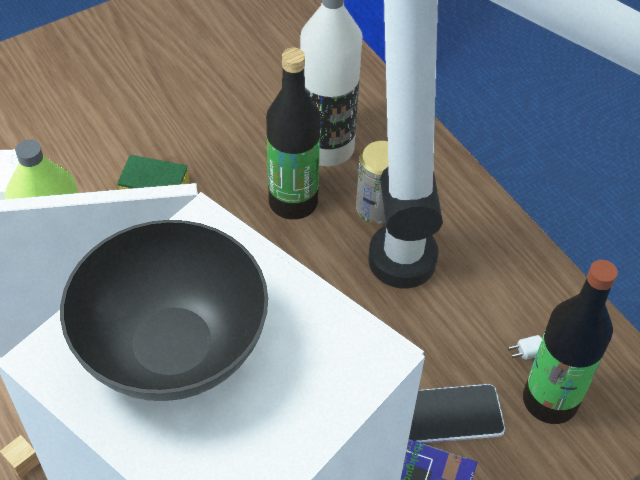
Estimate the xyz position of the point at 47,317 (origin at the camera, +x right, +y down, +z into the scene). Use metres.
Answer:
(-0.287, 0.081, 1.106)

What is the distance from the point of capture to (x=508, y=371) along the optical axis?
1.443m

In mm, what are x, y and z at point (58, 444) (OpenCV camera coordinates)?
(-224, 175, 901)

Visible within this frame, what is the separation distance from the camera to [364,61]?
1.800 meters

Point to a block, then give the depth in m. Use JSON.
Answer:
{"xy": [20, 456], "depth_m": 1.319}

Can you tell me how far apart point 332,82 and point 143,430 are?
2.597ft

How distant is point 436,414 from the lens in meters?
1.392

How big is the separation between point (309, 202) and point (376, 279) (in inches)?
6.15

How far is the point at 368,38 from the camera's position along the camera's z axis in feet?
8.701

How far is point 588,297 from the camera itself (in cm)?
120.2

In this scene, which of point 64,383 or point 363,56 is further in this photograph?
point 363,56

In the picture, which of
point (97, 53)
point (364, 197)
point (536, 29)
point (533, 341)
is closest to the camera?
point (533, 341)

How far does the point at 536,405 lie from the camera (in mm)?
1381

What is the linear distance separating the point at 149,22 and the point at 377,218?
58.8cm

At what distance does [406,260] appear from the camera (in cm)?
149.8

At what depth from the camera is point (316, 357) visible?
875 millimetres

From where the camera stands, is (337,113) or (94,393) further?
(337,113)

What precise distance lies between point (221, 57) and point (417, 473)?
2.754ft
